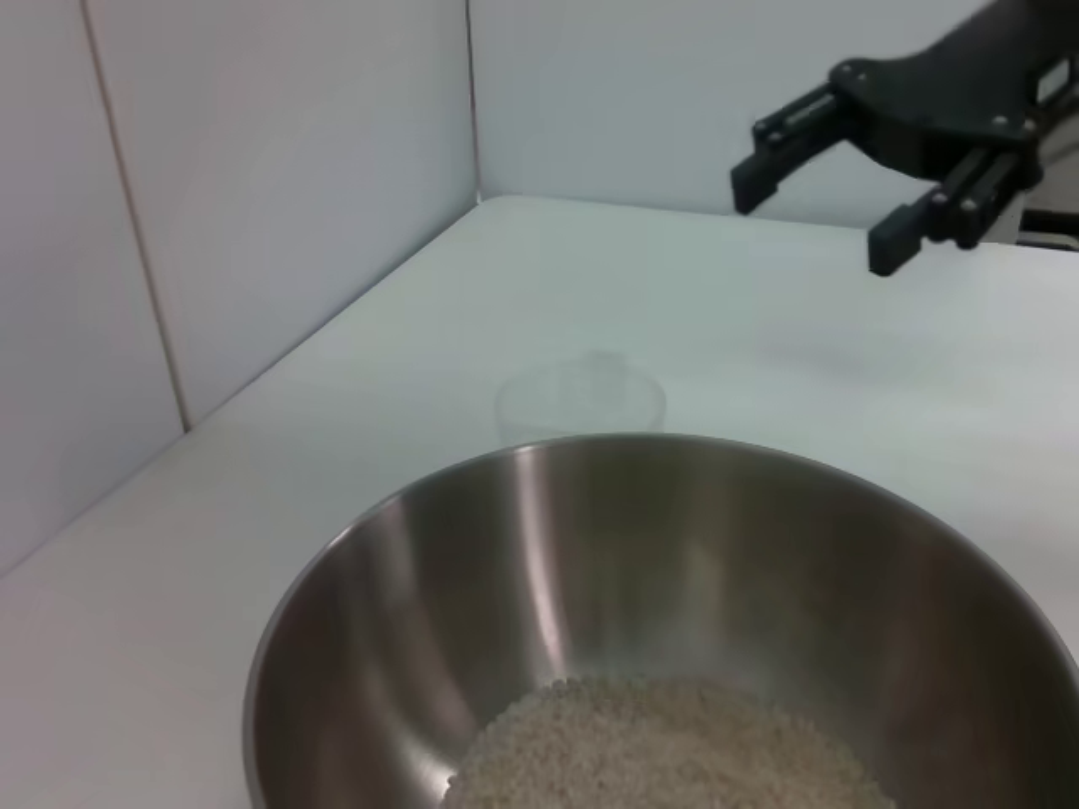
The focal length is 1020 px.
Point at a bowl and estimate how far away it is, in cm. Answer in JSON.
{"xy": [751, 568], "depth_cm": 36.3}
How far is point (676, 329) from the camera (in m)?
0.64
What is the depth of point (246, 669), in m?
0.41
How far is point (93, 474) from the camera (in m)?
0.50
